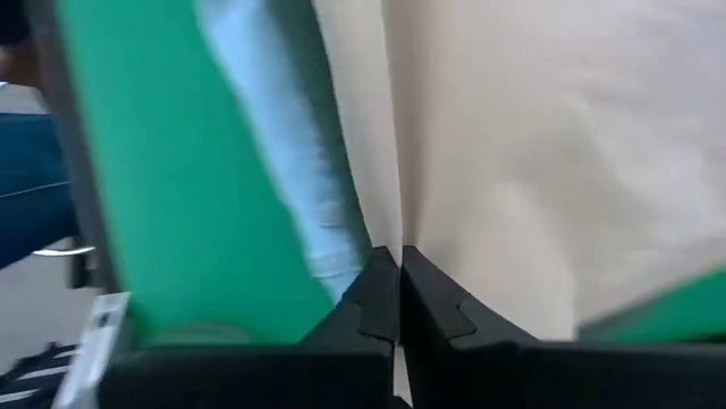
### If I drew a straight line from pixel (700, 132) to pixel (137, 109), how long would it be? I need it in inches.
14.2 inches

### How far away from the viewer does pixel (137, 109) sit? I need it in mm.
253 millimeters

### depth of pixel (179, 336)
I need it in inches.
10.7 inches

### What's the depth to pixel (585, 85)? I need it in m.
0.211 meters

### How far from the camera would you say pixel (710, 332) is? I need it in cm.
25.6 centimeters

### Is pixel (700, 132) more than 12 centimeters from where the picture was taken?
Yes

